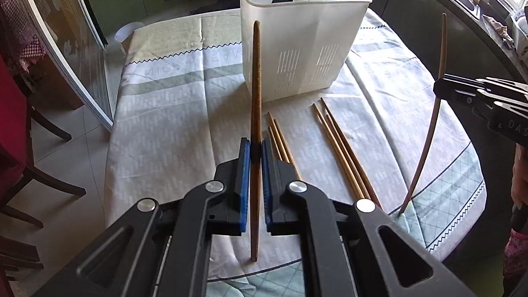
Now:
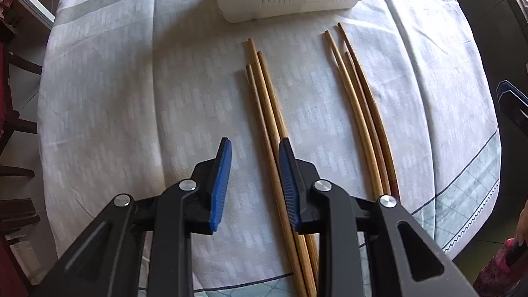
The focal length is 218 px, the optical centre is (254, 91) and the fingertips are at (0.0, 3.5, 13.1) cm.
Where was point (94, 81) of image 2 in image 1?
[166, 136]
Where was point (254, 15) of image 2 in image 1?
[270, 98]
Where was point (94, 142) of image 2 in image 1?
[167, 175]
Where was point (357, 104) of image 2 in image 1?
[336, 144]
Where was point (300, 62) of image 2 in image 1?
[299, 124]
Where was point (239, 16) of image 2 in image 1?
[262, 99]
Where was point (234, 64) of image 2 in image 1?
[261, 127]
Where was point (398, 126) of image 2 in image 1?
[368, 155]
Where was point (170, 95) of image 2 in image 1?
[223, 145]
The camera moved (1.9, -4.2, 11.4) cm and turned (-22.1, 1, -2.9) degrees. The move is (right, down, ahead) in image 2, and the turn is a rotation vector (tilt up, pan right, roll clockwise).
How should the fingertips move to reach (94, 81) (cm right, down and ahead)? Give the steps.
Same point in image 1: (166, 136)
Lens distortion: too large to triangulate
Depth by eye: about 15.5 cm
Right of the camera: about -14.2 cm
Down from the camera: about -0.9 cm
Offset = (right, down, depth) - fingertips = (-14.2, -0.9, 15.5) - (0.0, 3.5, 13.1) = (-14.2, -4.4, 2.4) cm
Is that point where the fingertips would close? no
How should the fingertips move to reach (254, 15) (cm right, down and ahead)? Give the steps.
Same point in image 1: (270, 98)
Lens distortion: small
Without the rotation = (270, 98) rotated by (22.1, -1, 2.9) degrees = (269, 11)
Shift in x = 269 - 254 = 15 px
Pixels from centre = 269 - 254 = 15 px
Depth = (focal length * move right - pixels from centre * move ahead) / shift = (218 * 1.9 - 15 * 11.4) / 15 = (414.2 - 171) / 15 = 243.2 / 15 = 16.2 cm
Right of the camera: about 0.0 cm
Down from the camera: about -6.0 cm
Offset = (right, down, depth) - fingertips = (0.0, -6.0, 16.2) - (0.0, 3.5, 13.1) = (0.0, -9.5, 3.1) cm
Is that point where the fingertips would close? no
